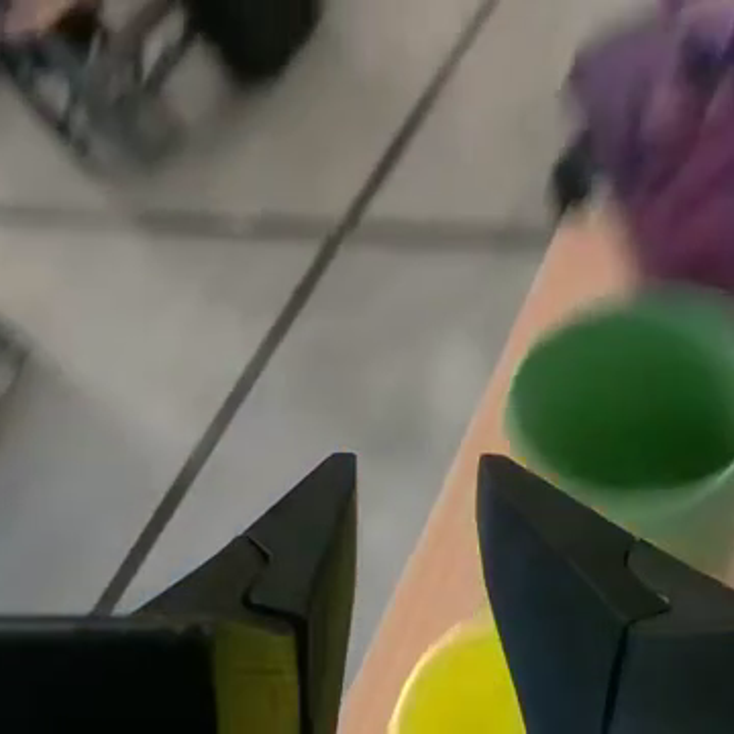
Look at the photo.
Prompt: Would a move to the left bring the gripper in line with the green cup? (yes/no)
Response: no

Prompt: Along the approach vector, what's the offset from the TCP to the green cup? [cm]
Response: 14.6 cm

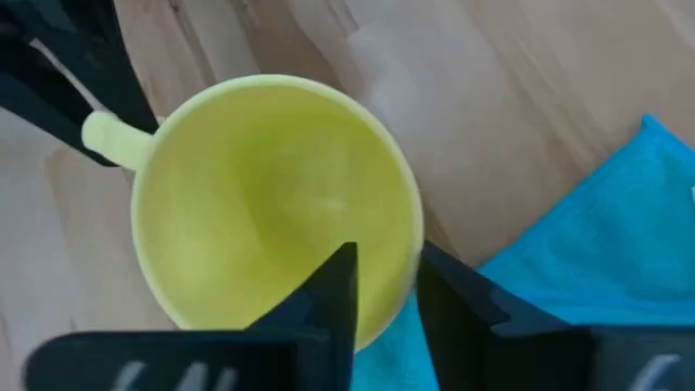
Prompt: Would a move to the left bring the gripper in line with the yellow mug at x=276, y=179? (yes/no)
Response: yes

Prompt: Along the approach vector, what's the offset from the TCP to the yellow mug? [cm]
Response: 4.0 cm

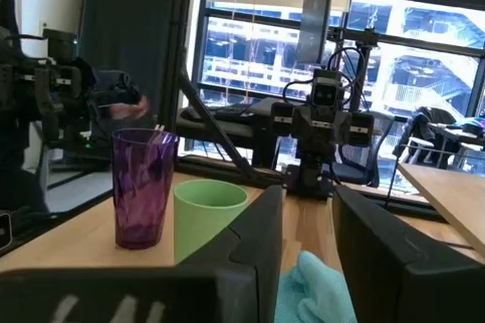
Prompt: Would a move to the left bring the gripper in line with the blue cloth at x=313, y=299? (yes/no)
Response: no

Prompt: Along the approach vector, what's the offset from the TCP to the blue cloth at x=313, y=299? [cm]
Response: 18.4 cm

